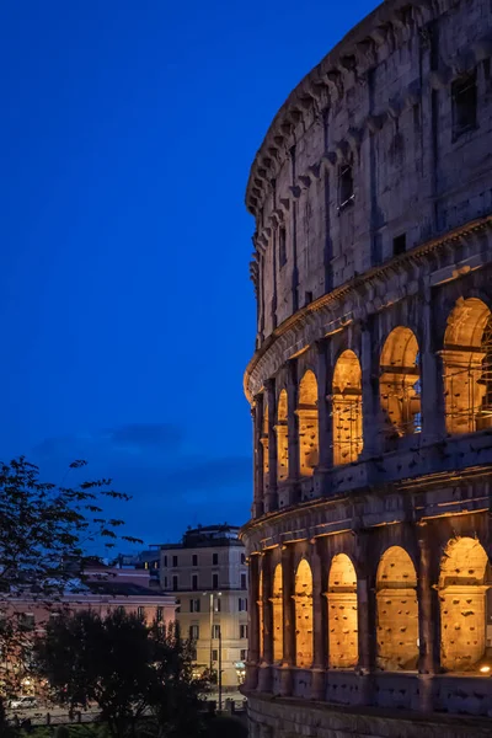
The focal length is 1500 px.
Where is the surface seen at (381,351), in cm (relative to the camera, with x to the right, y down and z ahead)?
(291, -38, 3222)

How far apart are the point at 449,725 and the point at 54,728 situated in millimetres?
40926

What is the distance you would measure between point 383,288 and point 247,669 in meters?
15.4

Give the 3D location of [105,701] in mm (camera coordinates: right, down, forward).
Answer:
(-5502, 12998, 58781)

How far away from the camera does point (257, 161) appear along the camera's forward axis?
1699 inches

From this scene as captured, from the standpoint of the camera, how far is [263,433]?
4294 cm

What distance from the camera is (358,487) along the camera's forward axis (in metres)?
32.1

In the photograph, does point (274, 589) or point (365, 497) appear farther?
point (274, 589)

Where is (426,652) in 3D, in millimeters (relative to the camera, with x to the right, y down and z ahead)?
(3492, 5494, 29156)

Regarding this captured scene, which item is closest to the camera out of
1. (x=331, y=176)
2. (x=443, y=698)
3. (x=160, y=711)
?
(x=443, y=698)

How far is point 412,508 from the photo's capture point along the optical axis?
2983 cm

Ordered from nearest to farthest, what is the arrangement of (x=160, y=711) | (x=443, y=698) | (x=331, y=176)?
(x=443, y=698) < (x=331, y=176) < (x=160, y=711)

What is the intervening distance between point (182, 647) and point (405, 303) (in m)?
35.9

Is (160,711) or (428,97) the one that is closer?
(428,97)

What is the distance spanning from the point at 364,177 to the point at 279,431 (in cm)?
926

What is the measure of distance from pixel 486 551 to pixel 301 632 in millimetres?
10828

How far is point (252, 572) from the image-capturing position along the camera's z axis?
141 feet

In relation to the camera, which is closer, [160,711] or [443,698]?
[443,698]

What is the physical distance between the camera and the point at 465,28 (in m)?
29.5

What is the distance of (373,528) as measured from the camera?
31.9 m

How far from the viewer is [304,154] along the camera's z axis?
38.6m

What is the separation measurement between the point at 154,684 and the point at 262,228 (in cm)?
2233

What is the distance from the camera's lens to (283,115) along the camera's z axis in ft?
129
